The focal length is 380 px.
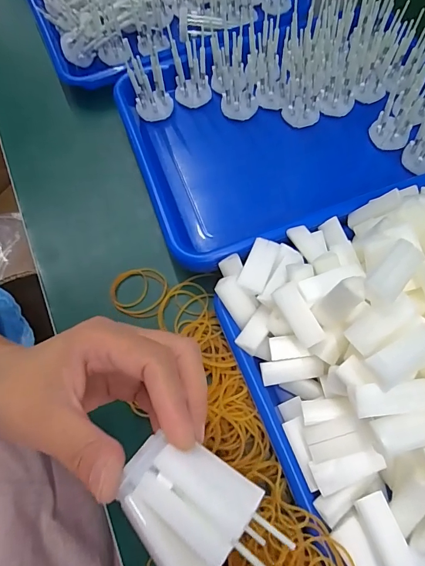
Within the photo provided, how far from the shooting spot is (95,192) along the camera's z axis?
16.14 inches

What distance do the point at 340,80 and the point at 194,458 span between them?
0.379m

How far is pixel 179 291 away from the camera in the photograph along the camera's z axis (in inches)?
13.49

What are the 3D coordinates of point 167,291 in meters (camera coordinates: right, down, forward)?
(-0.040, 0.007, 0.343)

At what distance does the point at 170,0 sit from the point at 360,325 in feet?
1.665

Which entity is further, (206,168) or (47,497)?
(206,168)

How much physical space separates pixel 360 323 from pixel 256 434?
4.40 inches

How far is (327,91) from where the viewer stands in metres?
0.377

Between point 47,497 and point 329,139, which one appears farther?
point 329,139

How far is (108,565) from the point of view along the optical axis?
1.002 ft

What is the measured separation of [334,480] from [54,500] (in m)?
0.196

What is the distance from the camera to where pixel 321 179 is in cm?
36.9

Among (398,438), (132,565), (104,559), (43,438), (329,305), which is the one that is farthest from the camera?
(104,559)

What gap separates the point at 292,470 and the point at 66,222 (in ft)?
1.063

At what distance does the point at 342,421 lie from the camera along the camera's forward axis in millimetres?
245

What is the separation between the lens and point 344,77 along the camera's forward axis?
0.373 meters

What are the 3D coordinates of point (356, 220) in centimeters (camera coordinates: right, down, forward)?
(12.2, -5.3, 30.9)

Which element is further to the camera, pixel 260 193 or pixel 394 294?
pixel 260 193

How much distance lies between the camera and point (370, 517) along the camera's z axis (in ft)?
0.742

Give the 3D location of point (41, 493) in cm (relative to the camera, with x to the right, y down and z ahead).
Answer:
(-11.3, 14.1, 27.3)

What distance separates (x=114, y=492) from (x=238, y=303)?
0.160 metres

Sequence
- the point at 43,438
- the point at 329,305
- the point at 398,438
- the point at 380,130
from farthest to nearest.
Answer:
the point at 380,130
the point at 329,305
the point at 398,438
the point at 43,438

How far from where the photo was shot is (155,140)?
1.315 ft
